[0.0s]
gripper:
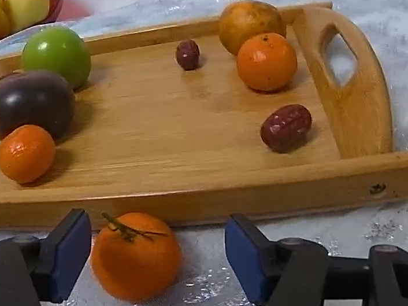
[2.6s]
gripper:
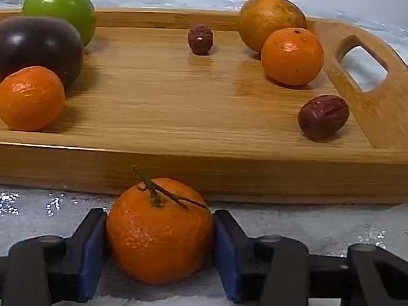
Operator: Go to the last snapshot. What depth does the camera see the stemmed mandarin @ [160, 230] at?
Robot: 12.3 cm from the camera.
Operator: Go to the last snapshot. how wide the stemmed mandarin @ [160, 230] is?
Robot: Maybe 3.3 cm.
